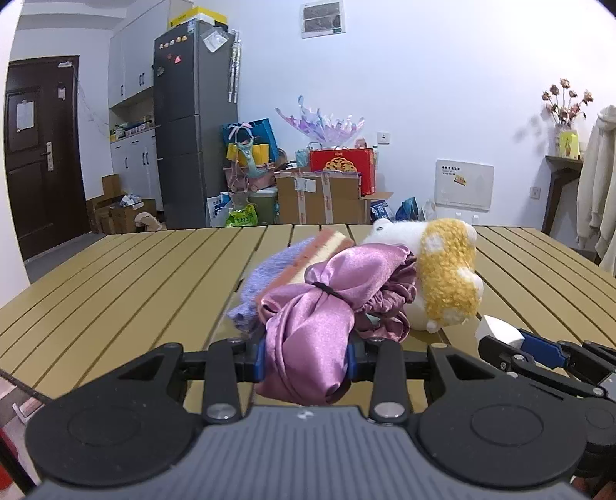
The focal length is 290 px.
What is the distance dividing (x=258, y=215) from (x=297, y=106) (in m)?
0.946

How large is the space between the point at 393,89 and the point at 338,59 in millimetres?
491

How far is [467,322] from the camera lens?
280 mm

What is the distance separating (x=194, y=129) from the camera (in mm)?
1885

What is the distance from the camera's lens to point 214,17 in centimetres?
176.2

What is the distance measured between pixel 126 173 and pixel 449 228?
3448 mm

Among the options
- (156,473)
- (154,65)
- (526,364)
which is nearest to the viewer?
(156,473)

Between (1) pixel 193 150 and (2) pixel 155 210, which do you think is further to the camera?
(2) pixel 155 210

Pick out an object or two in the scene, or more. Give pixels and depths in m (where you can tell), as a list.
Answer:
- shiny purple satin cloth (319, 307): 0.129 m
- lilac cloth (261, 280)
- slatted wooden table (134, 277): 0.423 m

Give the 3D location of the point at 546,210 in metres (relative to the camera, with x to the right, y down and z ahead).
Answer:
(1.783, -0.350, 1.571)

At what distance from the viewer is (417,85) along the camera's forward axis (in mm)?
1689

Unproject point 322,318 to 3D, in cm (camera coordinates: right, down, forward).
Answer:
(0.7, 2.6, 12.1)

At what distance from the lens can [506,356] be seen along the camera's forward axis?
15.1cm

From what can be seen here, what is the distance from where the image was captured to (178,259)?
491 millimetres

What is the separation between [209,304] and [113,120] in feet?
11.875

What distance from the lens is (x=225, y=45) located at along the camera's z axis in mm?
1910

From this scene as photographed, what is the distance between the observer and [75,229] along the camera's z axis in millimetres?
2491
